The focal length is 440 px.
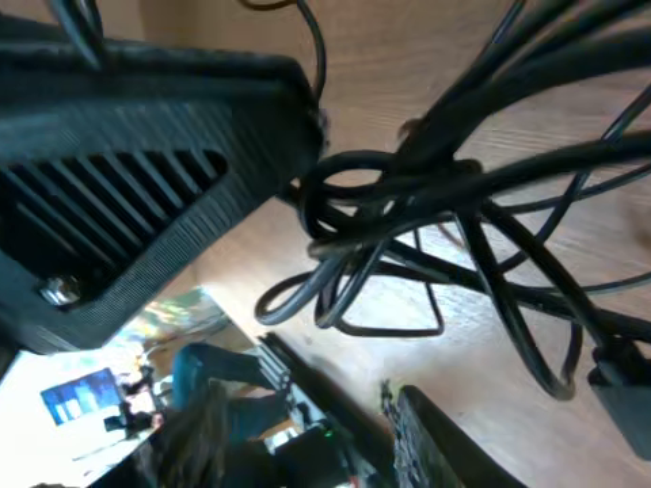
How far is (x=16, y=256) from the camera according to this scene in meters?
0.09

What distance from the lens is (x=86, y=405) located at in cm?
236.6

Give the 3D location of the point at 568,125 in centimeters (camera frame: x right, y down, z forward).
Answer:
(11.2, -5.5, 20.3)

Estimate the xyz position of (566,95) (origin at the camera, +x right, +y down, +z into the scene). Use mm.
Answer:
(109, -67, 201)

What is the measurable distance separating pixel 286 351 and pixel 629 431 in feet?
1.71

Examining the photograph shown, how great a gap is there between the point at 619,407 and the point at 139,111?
10.1 cm

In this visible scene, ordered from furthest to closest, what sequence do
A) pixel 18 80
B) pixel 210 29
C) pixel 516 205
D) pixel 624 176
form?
pixel 210 29
pixel 516 205
pixel 624 176
pixel 18 80

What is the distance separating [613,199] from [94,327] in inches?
8.21

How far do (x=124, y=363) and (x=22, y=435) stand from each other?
0.60 meters

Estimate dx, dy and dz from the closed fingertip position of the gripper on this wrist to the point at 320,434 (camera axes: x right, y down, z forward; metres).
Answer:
(-0.002, 0.158, 0.349)

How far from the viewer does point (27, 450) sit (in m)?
2.25

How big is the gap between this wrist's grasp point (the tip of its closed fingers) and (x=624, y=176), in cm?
17.4

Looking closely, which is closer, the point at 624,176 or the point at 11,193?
the point at 11,193

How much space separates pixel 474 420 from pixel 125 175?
1.012ft

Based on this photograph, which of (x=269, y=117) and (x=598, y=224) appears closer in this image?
(x=269, y=117)

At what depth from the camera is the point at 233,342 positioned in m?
2.56

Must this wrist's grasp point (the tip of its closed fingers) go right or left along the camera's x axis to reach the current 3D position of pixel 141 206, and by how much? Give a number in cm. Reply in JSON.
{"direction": "left", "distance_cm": 3.3}

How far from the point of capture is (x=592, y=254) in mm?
211

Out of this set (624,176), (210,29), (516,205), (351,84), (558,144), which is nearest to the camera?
(624,176)

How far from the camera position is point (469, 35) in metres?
0.23

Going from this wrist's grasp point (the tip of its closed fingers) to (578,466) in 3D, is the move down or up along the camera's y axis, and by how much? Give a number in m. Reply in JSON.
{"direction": "down", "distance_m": 0.092}

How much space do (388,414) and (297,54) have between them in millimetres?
332

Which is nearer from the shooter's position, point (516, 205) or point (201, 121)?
point (201, 121)

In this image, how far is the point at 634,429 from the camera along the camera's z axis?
8.4 cm

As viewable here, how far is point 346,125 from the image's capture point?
34.2 centimetres

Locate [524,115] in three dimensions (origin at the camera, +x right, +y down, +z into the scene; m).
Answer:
(0.099, -0.064, 0.220)

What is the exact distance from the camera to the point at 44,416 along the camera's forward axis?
7.563 feet
